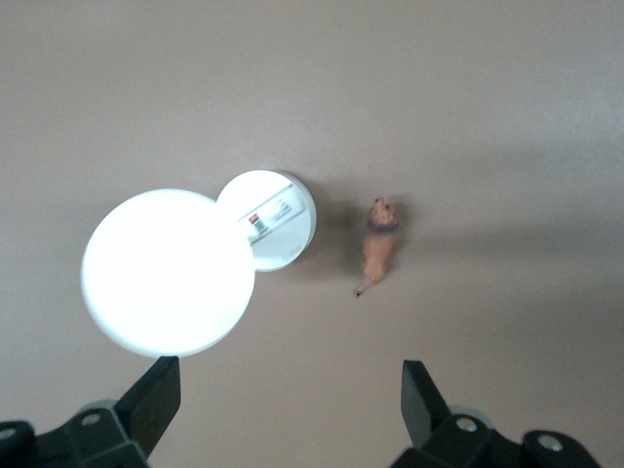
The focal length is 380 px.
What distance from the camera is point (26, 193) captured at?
0.533 m

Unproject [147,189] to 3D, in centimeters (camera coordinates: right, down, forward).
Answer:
(-22.1, -6.4, 49.7)

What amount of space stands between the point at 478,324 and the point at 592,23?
13.22 inches

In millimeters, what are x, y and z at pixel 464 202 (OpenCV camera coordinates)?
(170, -41, 428)

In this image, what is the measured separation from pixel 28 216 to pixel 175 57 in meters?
0.320

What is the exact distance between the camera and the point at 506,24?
38.7cm

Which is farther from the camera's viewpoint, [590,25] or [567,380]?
[567,380]

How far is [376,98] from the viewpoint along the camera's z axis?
16.69 inches

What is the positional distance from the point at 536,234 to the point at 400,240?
0.150 metres

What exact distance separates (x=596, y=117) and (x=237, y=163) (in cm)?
39.7

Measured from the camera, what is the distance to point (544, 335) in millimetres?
441

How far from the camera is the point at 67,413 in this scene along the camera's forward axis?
1.972 ft

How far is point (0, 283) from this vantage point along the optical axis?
0.573 metres

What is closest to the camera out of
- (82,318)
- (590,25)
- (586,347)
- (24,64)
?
(590,25)

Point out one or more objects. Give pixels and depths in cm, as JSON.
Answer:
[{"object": "lion", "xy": [378, 245], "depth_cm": 39.5}]

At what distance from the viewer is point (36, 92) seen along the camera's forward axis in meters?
0.499

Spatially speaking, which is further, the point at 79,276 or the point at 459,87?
the point at 79,276

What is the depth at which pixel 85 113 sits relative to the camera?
49.3cm
